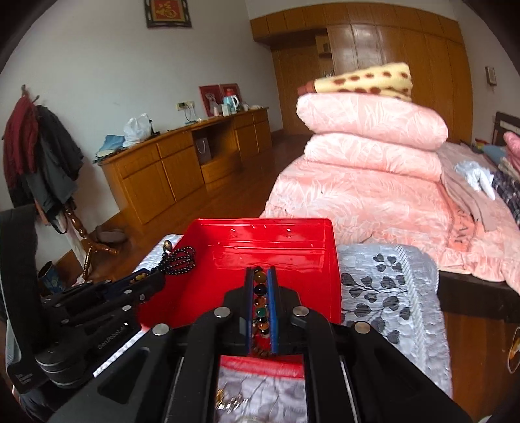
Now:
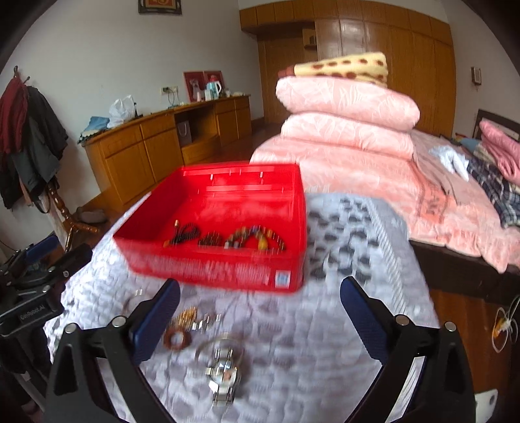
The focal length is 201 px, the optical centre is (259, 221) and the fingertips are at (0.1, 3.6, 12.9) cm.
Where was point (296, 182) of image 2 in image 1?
[328, 240]
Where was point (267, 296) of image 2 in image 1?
[294, 380]
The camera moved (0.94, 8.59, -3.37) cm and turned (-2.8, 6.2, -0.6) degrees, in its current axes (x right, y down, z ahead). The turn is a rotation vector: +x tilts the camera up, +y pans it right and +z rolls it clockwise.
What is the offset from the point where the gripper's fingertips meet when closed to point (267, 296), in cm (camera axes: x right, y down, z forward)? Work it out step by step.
Match in image 1: (294, 380)
Lens distortion: too large to triangulate
Depth by eye: about 21.8 cm
Right of the camera: about 0.8 cm
Down from the camera: about 8.5 cm
From the fingertips = (right, down, depth) - fingertips = (0.8, 8.5, 21.8) - (0.1, 3.6, 12.9) = (0.7, 4.9, 8.9) cm
Between the fingers? no
